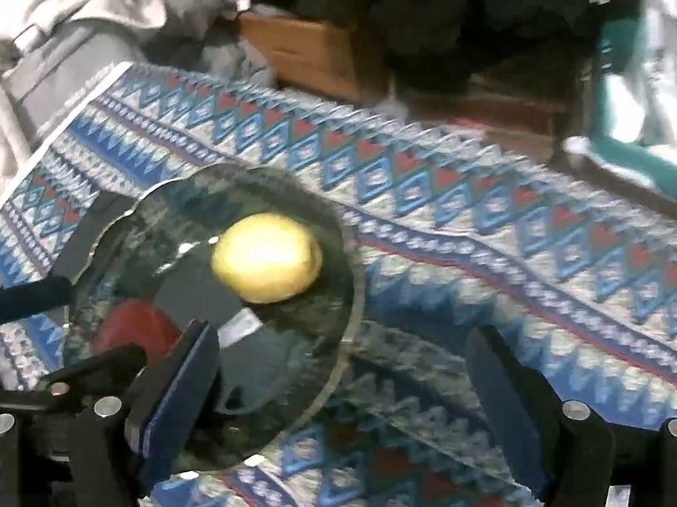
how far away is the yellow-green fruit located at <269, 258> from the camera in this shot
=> 25.2 cm
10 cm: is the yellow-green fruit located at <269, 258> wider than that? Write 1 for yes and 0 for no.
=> 0
